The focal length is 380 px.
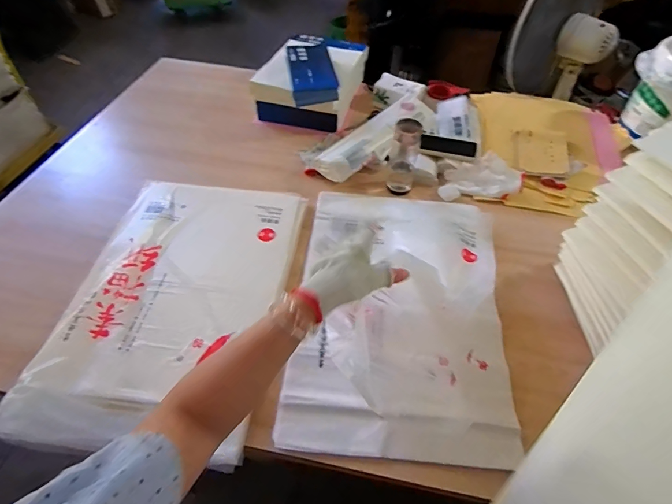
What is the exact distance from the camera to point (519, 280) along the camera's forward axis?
81.1 cm

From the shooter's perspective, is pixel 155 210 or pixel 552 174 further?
pixel 552 174

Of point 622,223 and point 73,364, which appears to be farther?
point 73,364

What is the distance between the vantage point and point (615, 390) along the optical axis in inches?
12.06

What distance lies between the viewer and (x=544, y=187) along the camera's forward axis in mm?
1004

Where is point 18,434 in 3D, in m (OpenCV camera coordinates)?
(-0.497, 0.286, 0.618)

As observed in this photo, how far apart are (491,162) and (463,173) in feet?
0.246

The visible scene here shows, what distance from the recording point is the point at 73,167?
1022mm

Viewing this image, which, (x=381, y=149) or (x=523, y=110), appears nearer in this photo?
(x=381, y=149)

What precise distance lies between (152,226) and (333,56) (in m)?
0.728

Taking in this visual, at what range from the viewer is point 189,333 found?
2.372 feet

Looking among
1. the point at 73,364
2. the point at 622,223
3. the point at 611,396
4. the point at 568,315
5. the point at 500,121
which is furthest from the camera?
the point at 500,121

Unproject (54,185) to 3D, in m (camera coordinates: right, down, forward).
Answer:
(-0.697, -0.164, 0.973)

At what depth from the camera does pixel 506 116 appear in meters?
1.189

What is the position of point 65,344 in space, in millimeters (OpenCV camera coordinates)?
(-464, 159, 674)

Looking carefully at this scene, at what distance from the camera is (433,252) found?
0.845m

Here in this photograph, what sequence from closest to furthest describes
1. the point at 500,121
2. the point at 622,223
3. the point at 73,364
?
the point at 622,223, the point at 73,364, the point at 500,121

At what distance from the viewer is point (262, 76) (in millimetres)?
1132

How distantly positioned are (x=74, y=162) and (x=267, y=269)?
2.105 ft

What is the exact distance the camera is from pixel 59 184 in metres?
0.981

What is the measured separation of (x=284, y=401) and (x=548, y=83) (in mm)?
1367

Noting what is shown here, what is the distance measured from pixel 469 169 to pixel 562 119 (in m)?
0.395

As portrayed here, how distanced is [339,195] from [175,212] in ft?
1.301
